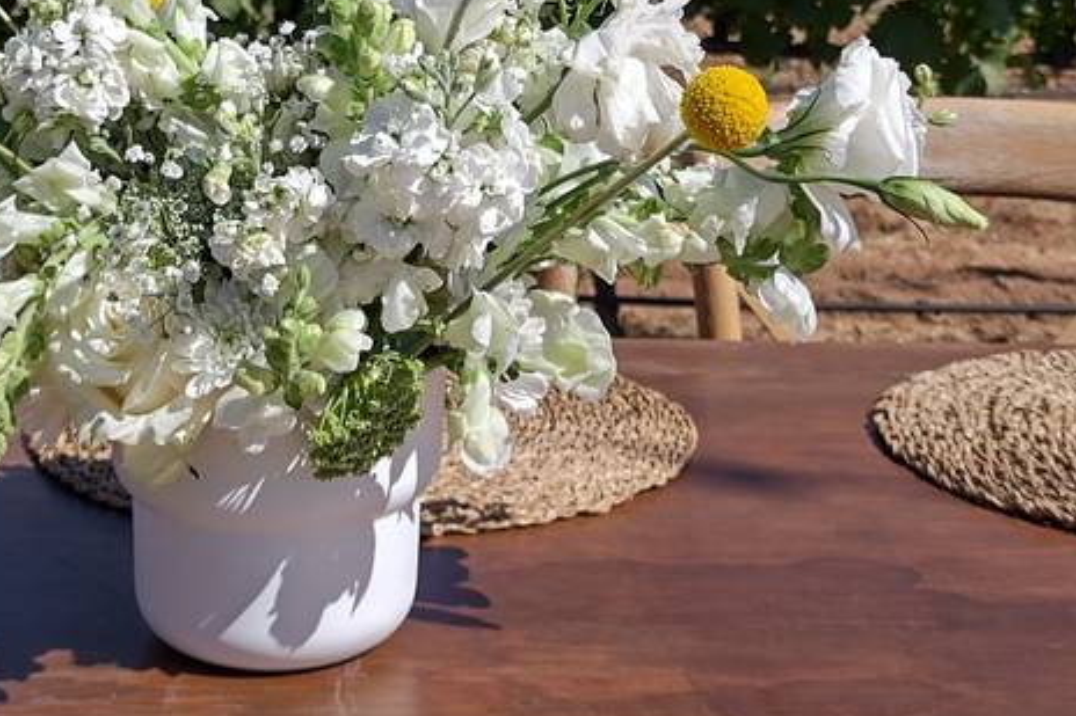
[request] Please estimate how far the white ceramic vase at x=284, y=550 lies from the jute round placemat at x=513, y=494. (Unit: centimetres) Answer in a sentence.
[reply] From the white ceramic vase at x=284, y=550 to the jute round placemat at x=513, y=494 it is 24.4 cm.
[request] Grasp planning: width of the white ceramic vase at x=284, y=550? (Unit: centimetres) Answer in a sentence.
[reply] To fit around the white ceramic vase at x=284, y=550, the fingers should spread 12.9 cm.
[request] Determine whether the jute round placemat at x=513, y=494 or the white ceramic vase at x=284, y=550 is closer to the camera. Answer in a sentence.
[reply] Of the two, the jute round placemat at x=513, y=494 and the white ceramic vase at x=284, y=550, the one nearest the camera is the white ceramic vase.
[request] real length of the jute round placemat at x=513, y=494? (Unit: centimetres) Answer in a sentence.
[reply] In the real world, the longest dimension of the jute round placemat at x=513, y=494 is about 35.3 cm.
